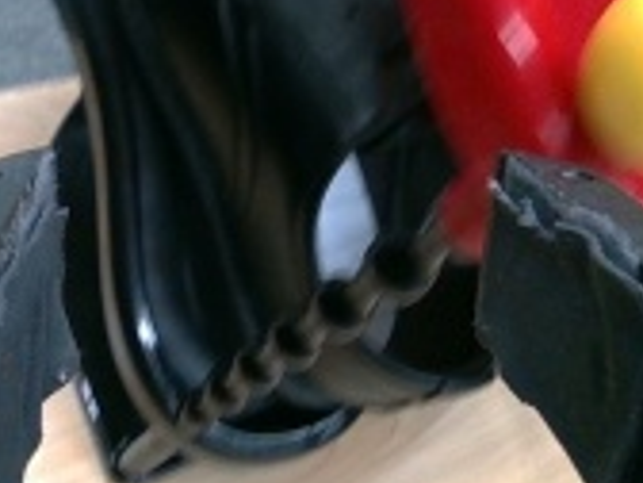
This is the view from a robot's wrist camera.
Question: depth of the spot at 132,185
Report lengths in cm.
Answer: 29.0 cm

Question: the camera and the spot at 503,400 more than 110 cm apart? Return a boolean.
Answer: false

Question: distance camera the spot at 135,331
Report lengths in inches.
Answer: 12.1 in

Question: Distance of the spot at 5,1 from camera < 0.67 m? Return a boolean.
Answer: false

